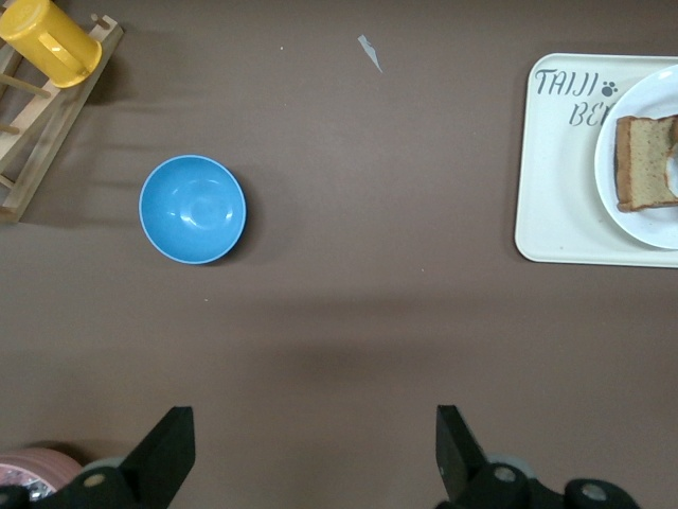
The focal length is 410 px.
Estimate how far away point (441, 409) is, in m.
0.146
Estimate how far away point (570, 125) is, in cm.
53.4
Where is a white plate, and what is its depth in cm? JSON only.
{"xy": [650, 98], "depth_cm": 50.8}
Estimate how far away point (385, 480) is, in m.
0.588
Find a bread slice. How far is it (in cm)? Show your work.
Position in the image: (646, 140)
Edge pixels: (646, 118), (646, 207)
Size in the image = 207 - 118 = 89 px
True size ≈ 10.9 cm
Depth = focal length × true size / size in the image = 410 × 10.9 / 89 = 50.2 cm
